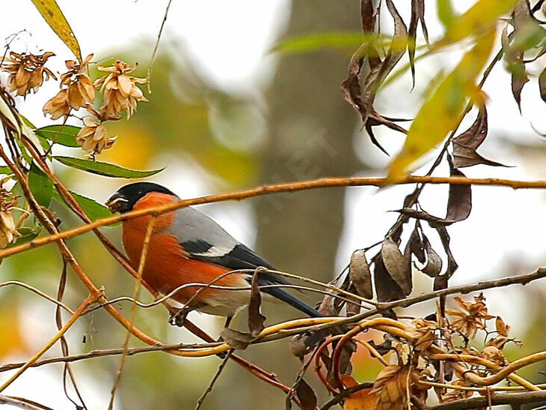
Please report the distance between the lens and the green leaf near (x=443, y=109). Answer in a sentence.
Seen from the camera, the green leaf near (x=443, y=109) lies at a depth of 64.9 cm.
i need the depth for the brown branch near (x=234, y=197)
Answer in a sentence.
The brown branch near (x=234, y=197) sits 80.2 cm from the camera.
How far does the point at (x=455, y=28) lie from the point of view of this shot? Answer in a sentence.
From the viewpoint of this photo, the point at (x=455, y=28) is 63.4 cm away.
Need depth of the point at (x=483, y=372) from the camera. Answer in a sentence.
Seen from the camera, the point at (x=483, y=372) lies at a depth of 90.5 cm.
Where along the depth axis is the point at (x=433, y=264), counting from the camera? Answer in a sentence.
Looking through the camera, the point at (x=433, y=264) is about 96.2 cm away.
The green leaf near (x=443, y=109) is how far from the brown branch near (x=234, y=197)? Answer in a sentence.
From the brown branch near (x=234, y=197) to the green leaf near (x=443, y=109) it is 18.5 cm.
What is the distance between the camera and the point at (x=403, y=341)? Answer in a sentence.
From the lens, the point at (x=403, y=341) is about 89.7 cm away.
